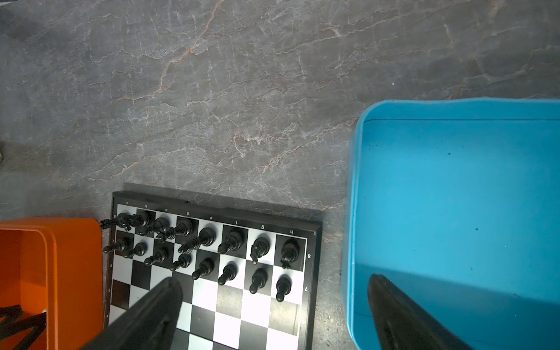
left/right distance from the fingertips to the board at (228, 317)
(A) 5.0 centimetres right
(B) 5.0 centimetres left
B
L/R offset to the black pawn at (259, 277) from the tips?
1.3 centimetres left.
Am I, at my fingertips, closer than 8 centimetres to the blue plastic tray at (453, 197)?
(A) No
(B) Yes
A
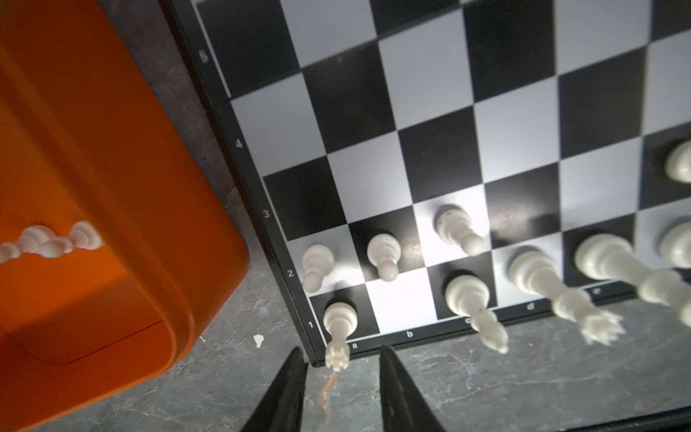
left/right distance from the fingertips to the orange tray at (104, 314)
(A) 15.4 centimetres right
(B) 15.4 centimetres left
B
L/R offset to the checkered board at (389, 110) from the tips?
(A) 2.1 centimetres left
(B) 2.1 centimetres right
B
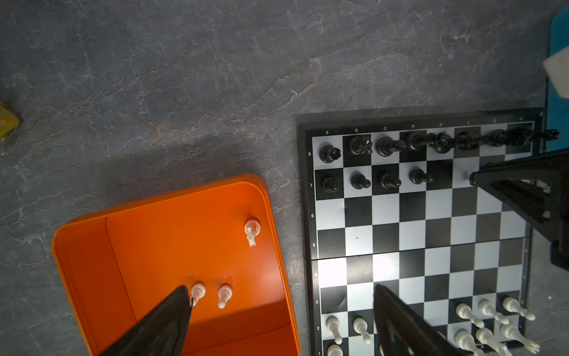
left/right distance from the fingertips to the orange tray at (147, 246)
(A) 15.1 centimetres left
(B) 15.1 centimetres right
A
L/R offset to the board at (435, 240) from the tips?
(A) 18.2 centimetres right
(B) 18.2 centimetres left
A
